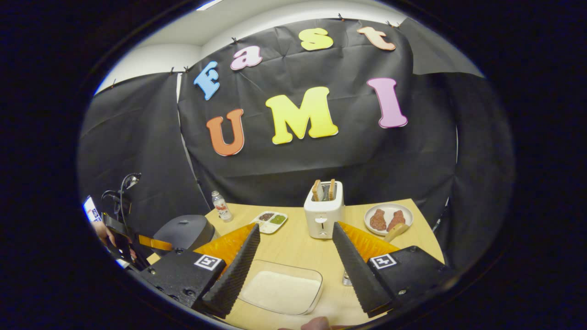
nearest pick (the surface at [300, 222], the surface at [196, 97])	the surface at [300, 222]
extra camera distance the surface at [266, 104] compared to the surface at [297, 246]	307 millimeters
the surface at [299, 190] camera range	809 millimeters
